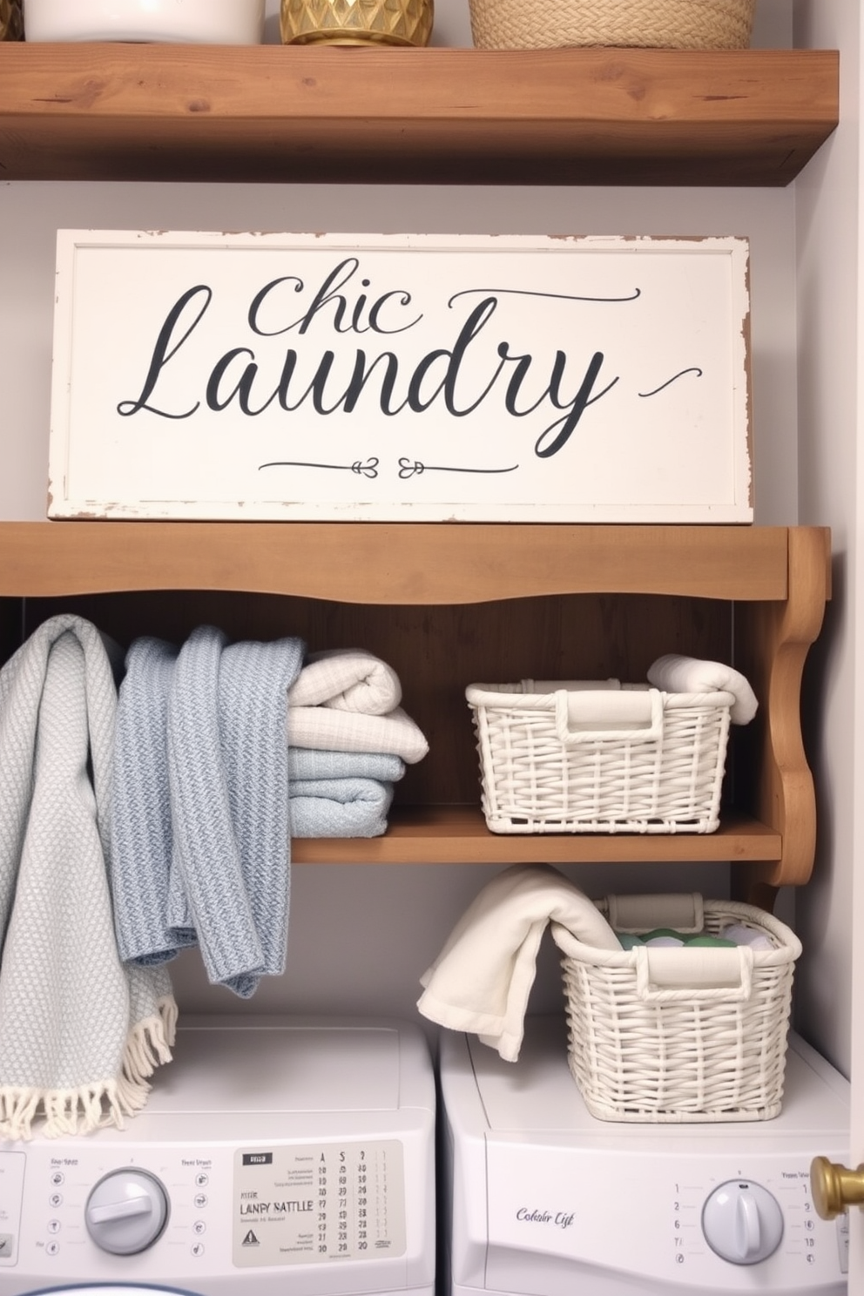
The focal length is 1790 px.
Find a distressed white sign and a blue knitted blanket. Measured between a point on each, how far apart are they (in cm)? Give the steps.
Distressed white sign: at (401, 380), depth ≈ 214.1 cm
Blue knitted blanket: at (205, 805), depth ≈ 199.0 cm
Offset in the image plane ≈ 54.0 cm
Depth offset = 214.1 − 199.0 = 15.1 cm
Distance = √(offset in the image plane² + depth offset²) = √(54.0² + 15.1²) = 56.1 cm
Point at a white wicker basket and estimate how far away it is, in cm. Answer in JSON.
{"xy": [600, 759], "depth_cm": 205.8}
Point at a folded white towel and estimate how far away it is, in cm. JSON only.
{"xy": [505, 953], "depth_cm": 205.9}
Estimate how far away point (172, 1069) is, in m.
2.149
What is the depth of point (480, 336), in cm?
214.8
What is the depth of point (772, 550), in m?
2.076
